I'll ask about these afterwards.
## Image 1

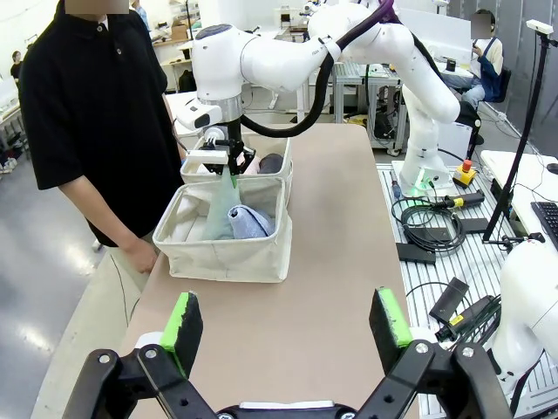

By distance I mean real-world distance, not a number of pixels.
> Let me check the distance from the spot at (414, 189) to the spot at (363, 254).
20.0 inches
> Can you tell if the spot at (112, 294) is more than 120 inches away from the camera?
No
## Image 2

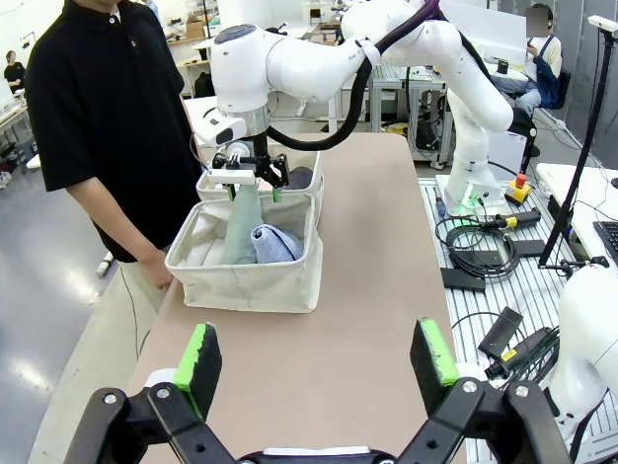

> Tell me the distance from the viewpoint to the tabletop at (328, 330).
25.7 inches
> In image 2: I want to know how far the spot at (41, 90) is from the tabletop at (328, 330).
28.4 inches
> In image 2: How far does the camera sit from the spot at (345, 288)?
28.5 inches
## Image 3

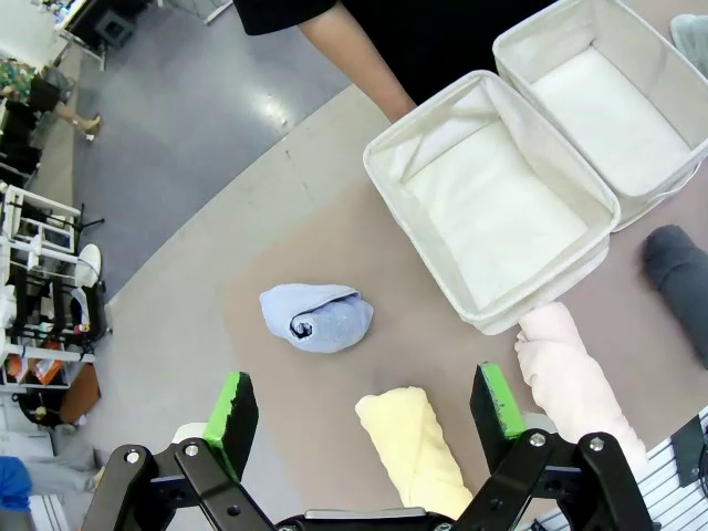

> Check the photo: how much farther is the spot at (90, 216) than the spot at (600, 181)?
93.3 inches
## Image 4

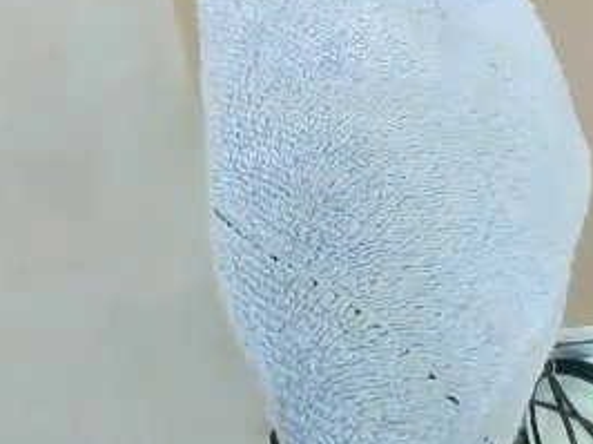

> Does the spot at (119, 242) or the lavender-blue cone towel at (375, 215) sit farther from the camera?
The spot at (119, 242)
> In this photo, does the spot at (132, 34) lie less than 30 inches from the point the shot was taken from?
No
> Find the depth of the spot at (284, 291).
5.2 inches
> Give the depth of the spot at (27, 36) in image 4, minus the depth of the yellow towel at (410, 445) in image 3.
39.4 inches
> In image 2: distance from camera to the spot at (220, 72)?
19.9 inches
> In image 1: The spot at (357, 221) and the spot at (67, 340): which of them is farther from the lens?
The spot at (67, 340)
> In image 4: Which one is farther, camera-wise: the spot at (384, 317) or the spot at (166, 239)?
The spot at (166, 239)
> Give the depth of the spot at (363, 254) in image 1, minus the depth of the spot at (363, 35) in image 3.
8.4 inches
